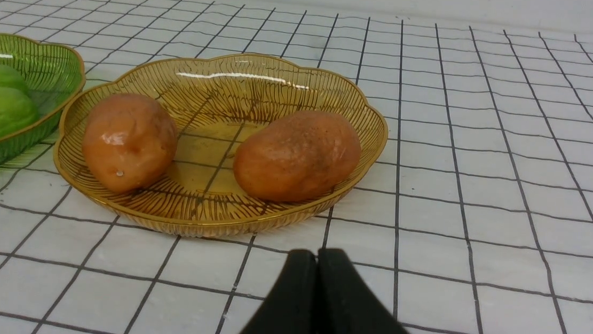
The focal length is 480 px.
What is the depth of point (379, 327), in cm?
8.0
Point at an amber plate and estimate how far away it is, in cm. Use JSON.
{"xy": [225, 93], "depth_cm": 47.1}
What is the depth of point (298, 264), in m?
0.106
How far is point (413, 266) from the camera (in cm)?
31.9
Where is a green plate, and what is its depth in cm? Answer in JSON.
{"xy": [47, 63], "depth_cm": 48.4}
